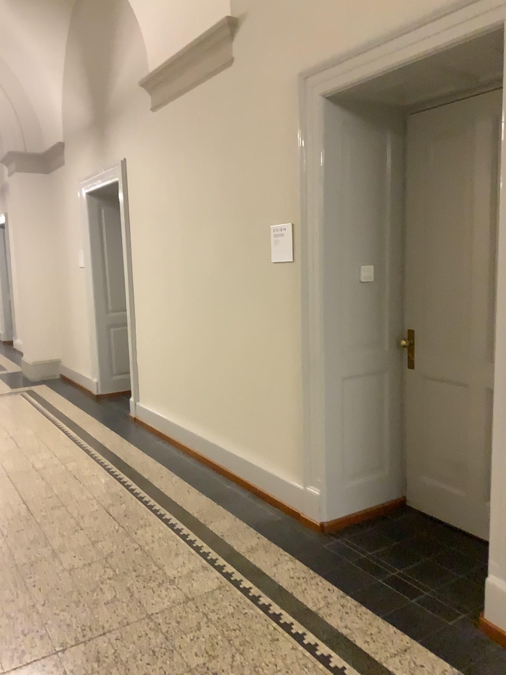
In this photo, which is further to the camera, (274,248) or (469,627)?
(274,248)

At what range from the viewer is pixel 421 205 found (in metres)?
3.17

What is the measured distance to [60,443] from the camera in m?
4.84

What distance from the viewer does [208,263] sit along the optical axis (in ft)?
13.4

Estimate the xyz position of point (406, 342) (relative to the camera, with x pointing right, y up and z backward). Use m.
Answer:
(0.92, -0.08, -3.34)

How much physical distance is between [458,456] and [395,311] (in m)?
0.89

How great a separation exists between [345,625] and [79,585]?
128 centimetres

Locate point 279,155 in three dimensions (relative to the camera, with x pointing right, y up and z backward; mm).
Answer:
(160, 1016, -3273)

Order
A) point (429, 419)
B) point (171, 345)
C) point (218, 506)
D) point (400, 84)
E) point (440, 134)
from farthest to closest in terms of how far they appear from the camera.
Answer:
point (171, 345), point (218, 506), point (429, 419), point (440, 134), point (400, 84)

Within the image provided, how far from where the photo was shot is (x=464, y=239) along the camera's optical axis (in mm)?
2977

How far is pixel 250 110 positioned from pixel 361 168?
2.83 feet

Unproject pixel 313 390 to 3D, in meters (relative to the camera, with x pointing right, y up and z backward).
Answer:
(0.34, -0.34, -3.14)

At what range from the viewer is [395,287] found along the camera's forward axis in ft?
10.8

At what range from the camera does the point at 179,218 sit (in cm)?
445

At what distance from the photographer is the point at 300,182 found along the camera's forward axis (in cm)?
306

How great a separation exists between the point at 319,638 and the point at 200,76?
11.6 feet

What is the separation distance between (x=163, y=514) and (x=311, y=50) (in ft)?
9.11

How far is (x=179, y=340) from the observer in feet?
15.1

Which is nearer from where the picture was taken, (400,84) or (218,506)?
(400,84)

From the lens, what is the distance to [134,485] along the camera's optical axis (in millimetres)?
3906

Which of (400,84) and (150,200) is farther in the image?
(150,200)

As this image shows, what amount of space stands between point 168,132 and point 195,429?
239cm

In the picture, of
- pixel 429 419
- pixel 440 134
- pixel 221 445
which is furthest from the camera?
pixel 221 445
